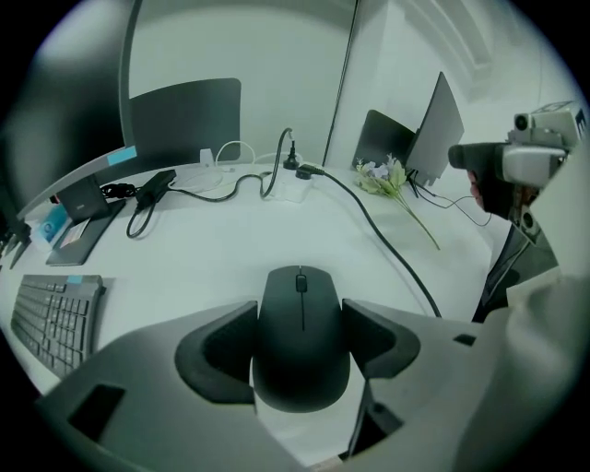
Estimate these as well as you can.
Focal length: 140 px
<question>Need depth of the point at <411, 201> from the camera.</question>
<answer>41.9 cm</answer>
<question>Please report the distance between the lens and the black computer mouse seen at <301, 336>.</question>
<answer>8.8 cm</answer>
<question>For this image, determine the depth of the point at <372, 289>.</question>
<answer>15.4 cm</answer>
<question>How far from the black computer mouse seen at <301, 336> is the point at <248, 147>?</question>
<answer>73.0 cm</answer>
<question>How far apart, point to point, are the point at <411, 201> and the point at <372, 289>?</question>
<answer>46.0 cm</answer>
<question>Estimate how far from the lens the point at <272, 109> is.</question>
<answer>48.8 cm</answer>
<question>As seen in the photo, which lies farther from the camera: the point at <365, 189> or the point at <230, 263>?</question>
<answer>the point at <365, 189></answer>
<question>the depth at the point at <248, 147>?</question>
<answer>57.5 cm</answer>
